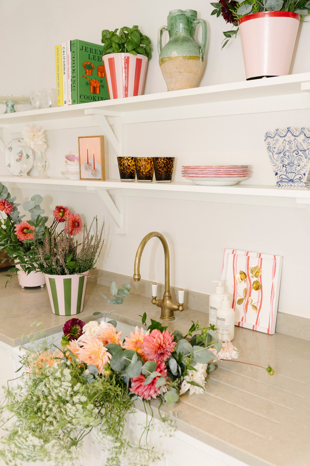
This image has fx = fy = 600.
Which has the larger depth value, the green cookbook at pixel <87, 73> or the pink footed planter at pixel <268, 43>?
Answer:
the green cookbook
Is the floral patterned plate at pixel <16, 156> farther from the camera than the green ceramic pitcher at pixel <182, 50>, or is it the other way around?
Answer:
the floral patterned plate
What is the longest measurement of the green ceramic pitcher at pixel <182, 50> in metres?
Answer:
0.27 m
Could you tell me whether the pink footed planter at pixel <268, 43> would fit into a gap 0.11 m wide?
Answer:
no
Not the length, the width: how wide is the green and white striped pot at pixel <66, 293> in metres?
Answer:
0.16 m
